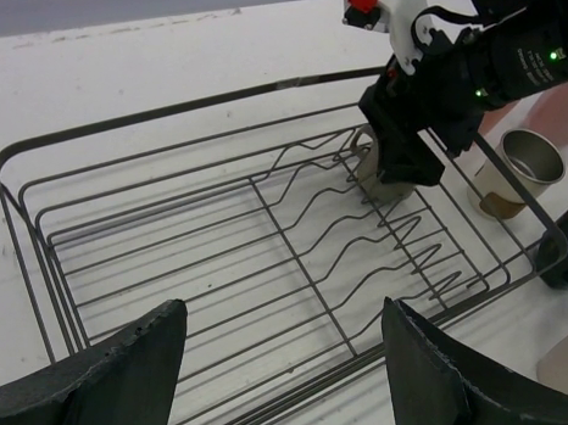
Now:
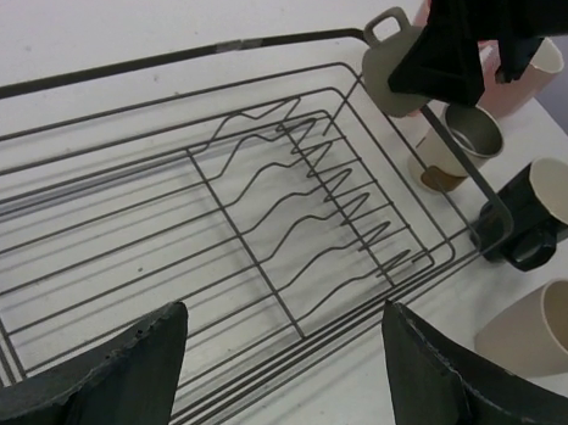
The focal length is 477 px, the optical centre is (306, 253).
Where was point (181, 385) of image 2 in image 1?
[241, 392]
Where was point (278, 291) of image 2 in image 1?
[332, 310]
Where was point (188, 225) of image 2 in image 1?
[252, 246]
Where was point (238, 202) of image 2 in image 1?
[295, 226]
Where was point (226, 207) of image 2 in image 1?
[284, 231]
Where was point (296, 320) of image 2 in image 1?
[349, 339]
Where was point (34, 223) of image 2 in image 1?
[117, 242]
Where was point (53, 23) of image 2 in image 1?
[139, 69]
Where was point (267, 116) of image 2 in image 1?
[324, 146]
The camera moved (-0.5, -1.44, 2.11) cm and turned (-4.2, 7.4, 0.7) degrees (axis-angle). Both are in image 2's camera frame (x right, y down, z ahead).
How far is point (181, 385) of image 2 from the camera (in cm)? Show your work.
Match in image 1: (241, 392)
Lens distortion: small
Corrected for the turn = (241, 392) rotated by (4.2, -7.4, -0.7) degrees = (180, 359)
Shift in y = 359 - 385 = -26 px
Pixels from centre = 359 - 253 = 106 px
Depth = (focal length × move down - pixels from centre × move ahead) / shift = (477 × (-1.44) - 106 × 2.11) / (-26) = (-686.88 - 223.66) / (-26) = -910.54 / (-26) = 35.0 cm
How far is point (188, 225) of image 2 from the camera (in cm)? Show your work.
Match in image 1: (252, 246)
Lens distortion: small
Corrected for the turn = (252, 246) rotated by (4.2, -7.4, -0.7) degrees = (188, 211)
Shift in y = 211 - 225 = -14 px
Pixels from centre = 211 - 253 = -42 px
Depth = (focal length × move down - pixels from centre × move ahead) / shift = (477 × (-1.44) - (-42) × 2.11) / (-14) = (-686.88 - (-88.62)) / (-14) = -598.26 / (-14) = 42.7 cm
